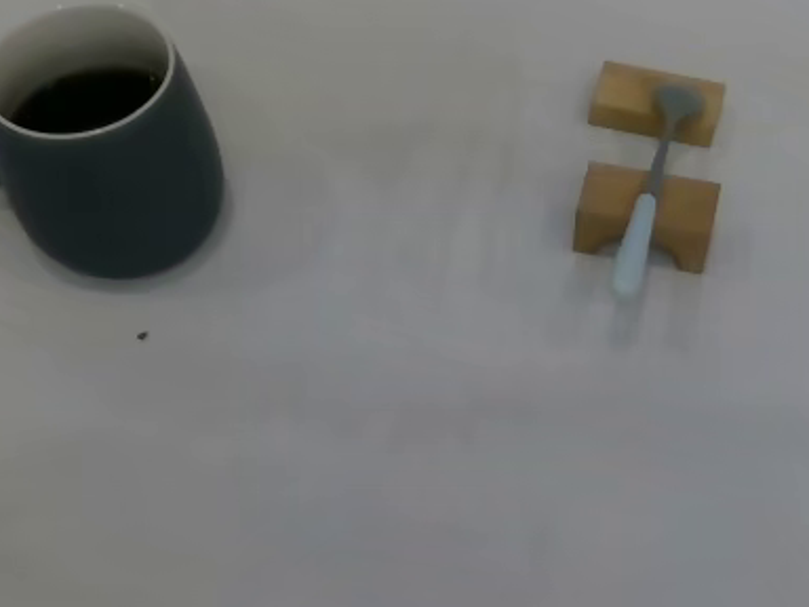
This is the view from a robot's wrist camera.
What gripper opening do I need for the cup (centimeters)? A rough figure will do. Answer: 9cm
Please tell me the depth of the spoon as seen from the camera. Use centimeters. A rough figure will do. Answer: 55cm
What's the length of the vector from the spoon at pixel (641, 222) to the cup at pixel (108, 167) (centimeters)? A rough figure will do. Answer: 22cm
